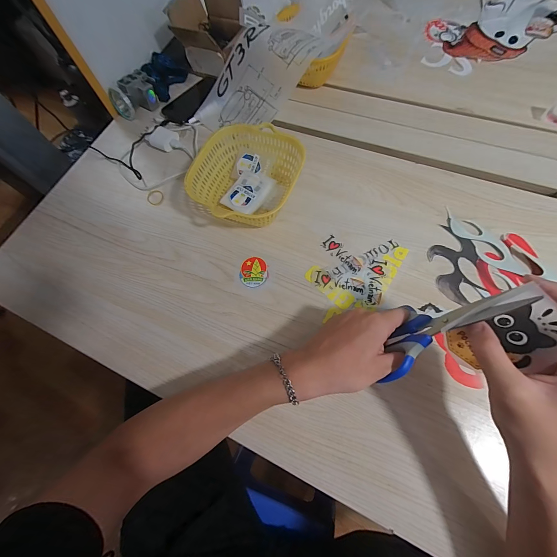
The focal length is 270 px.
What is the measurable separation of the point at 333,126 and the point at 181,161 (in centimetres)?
30.6

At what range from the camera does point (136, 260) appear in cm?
44.6

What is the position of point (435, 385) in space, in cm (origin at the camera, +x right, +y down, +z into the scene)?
(20.2, 13.8, 35.2)

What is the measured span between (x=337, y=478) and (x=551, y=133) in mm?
671

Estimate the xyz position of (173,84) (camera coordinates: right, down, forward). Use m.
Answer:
(-0.245, -0.455, 0.641)

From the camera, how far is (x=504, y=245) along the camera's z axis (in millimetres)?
410

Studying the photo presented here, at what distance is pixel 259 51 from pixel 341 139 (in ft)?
0.764

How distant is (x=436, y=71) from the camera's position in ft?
1.890

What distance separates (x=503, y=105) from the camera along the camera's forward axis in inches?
20.56

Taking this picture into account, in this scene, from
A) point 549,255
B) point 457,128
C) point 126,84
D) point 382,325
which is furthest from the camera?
point 126,84

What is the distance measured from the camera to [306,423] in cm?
34.5

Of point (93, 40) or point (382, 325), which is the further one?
point (93, 40)

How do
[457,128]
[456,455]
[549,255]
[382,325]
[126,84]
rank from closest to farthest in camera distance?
[382,325]
[456,455]
[549,255]
[457,128]
[126,84]

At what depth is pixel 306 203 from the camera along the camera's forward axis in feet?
1.524

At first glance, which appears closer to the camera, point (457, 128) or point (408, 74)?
point (457, 128)

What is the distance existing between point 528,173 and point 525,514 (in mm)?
490

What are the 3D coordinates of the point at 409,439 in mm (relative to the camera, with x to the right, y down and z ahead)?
(162, 199, 338)

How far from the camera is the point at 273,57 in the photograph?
1.713ft

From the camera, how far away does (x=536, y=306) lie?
0.746 feet

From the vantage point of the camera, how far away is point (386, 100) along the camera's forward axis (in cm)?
55.4

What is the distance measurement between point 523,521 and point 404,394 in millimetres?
139

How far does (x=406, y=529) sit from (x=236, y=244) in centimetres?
42.2

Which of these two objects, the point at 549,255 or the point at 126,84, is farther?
the point at 126,84
